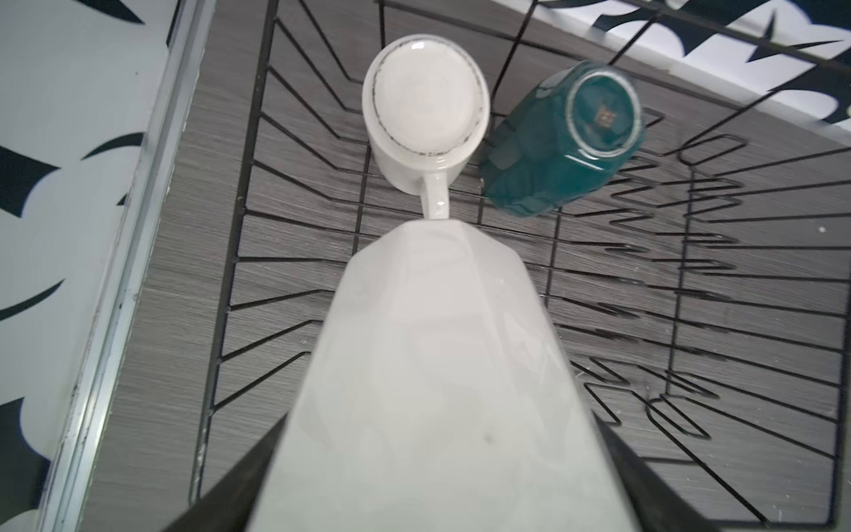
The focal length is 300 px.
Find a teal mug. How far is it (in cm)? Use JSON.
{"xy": [562, 137], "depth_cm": 16.8}
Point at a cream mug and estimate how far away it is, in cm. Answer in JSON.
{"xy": [423, 102], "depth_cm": 18.3}
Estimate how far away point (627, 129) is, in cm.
16.6
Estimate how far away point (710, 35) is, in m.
0.329
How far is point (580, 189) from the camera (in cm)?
18.8
